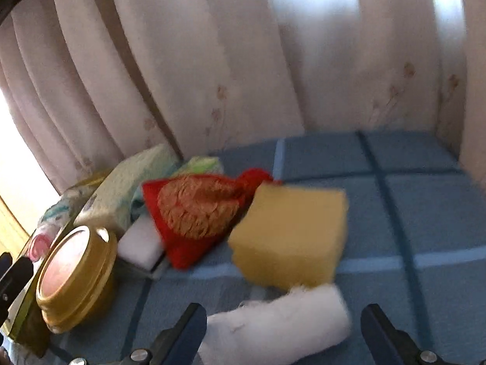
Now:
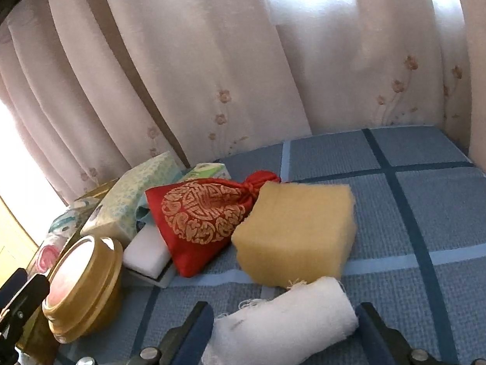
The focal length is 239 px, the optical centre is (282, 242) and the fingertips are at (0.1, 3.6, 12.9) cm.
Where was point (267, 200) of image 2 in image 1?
[263, 203]
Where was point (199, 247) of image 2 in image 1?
[193, 241]
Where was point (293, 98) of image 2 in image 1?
[289, 97]
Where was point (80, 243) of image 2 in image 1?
[74, 233]
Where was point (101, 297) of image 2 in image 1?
[96, 288]
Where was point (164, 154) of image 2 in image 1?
[159, 146]
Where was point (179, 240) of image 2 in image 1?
[174, 234]
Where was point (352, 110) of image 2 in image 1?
[347, 112]
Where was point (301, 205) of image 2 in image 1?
[297, 209]
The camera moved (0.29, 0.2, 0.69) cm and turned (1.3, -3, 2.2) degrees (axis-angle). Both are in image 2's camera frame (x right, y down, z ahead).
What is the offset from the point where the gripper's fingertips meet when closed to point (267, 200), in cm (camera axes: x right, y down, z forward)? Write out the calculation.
Same point in image 1: (263, 203)
Lens distortion: small
Without the rotation = (263, 203) rotated by (-1.3, 3, -2.2) degrees = (274, 209)
Disparity in y = 209 - 200 = 9 px, too small to triangulate
Depth by eye ≈ 15.1 cm
Right of the camera = (x - centre x) × depth / focal length = (267 - 282) × 15.1 / 239 = -0.9 cm
Down from the camera = (y - centre y) × depth / focal length = (200 - 242) × 15.1 / 239 = -2.7 cm
From the fingertips = (right, down, depth) - fingertips = (-0.9, -2.7, 15.1) - (0.1, 3.6, 12.9) = (-1.0, -6.3, 2.2) cm
Is that point where the fingertips would close? no
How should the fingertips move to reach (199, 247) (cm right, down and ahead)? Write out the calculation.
Same point in image 1: (193, 241)
Lens distortion: small
Without the rotation = (193, 241) rotated by (-1.3, 3, -2.2) degrees = (207, 250)
Disparity in x = 207 - 199 = 8 px, too small to triangulate
Depth by eye ≈ 17.0 cm
Right of the camera ≈ -6.2 cm
Down from the camera ≈ 0.4 cm
From the fingertips = (right, down, depth) - fingertips = (-6.2, 0.4, 17.0) - (0.1, 3.6, 12.9) = (-6.3, -3.2, 4.1) cm
Is that point where the fingertips would close? no
